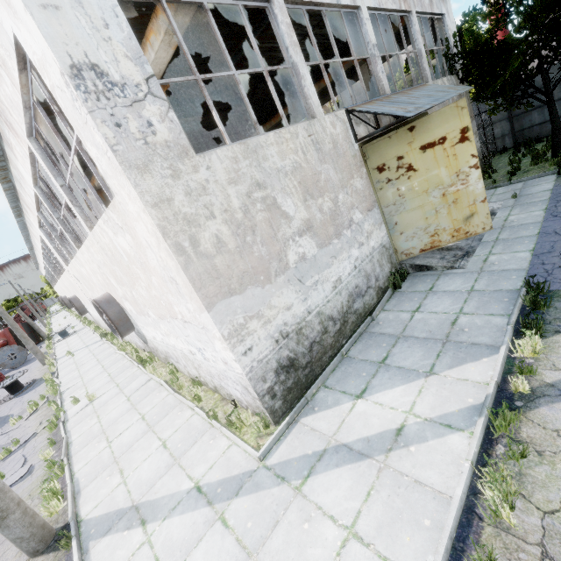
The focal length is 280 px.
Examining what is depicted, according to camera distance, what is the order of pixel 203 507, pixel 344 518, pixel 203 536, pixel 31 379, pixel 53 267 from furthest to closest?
pixel 53 267 > pixel 31 379 > pixel 203 507 > pixel 203 536 > pixel 344 518

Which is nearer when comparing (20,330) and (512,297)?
(512,297)

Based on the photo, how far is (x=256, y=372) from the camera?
5.62 m

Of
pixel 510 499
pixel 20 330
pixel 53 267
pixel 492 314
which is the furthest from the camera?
pixel 53 267

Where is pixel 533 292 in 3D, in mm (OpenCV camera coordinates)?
(5082, 238, 5637)

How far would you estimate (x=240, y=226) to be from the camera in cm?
554

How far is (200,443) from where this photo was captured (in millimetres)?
6410

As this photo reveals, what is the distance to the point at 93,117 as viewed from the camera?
4035mm

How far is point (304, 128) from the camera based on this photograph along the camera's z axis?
6.82 m

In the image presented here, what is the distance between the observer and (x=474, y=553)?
3.05 metres

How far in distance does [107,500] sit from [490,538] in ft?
23.1

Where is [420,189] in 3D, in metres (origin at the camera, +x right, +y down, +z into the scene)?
(4.23, -2.74, 8.48)

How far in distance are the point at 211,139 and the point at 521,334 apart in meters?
25.1

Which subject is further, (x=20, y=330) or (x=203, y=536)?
(x=20, y=330)

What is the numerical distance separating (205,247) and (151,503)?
16.8 ft

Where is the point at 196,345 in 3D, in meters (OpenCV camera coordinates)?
(-2.00, 1.56, 6.69)

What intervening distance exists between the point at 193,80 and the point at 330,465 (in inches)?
285

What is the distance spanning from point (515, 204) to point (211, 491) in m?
13.2

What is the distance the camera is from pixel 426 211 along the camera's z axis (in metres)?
8.69

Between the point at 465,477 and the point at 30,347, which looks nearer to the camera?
the point at 465,477

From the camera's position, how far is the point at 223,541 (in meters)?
4.29

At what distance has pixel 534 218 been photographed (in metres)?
8.96

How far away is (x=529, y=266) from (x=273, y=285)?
642 cm
